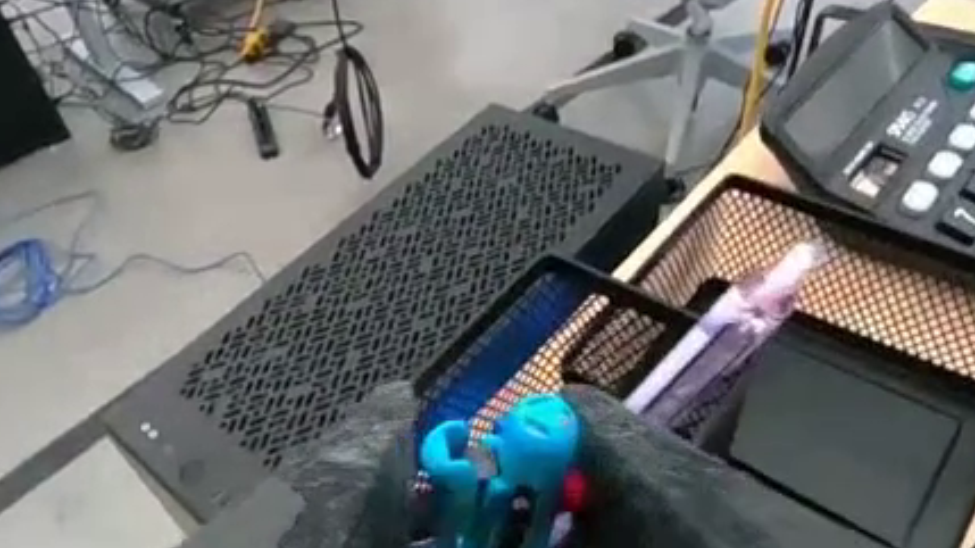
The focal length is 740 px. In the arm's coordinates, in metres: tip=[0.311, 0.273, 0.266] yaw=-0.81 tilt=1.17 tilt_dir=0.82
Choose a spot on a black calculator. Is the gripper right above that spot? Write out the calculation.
Black calculator: at (967, 133)
Where the gripper would land: below the picture
Gap right in the picture ≈ 0.191 m
Gap up in the picture ≈ 0.184 m
Picture right, in the arm's axes = (cos(yaw), sin(yaw)) = (cos(-0.81), sin(-0.81)) = (0.689, -0.724)
Picture up, in the arm's axes = (-sin(yaw), cos(yaw)) = (0.724, 0.689)
Move = gap right * picture right + gap up * picture up = 0.191 * (0.689, -0.724) + 0.184 * (0.724, 0.689) = (0.265, -0.012) m
Goal = tip + move = (0.311, 0.273) + (0.265, -0.012) = (0.576, 0.261) m
Length of the move = sqrt(0.265^2 + (-0.012)^2) = 0.265 m
Lined up (within 0.02 m)? 0.265 >= 0.02, so no
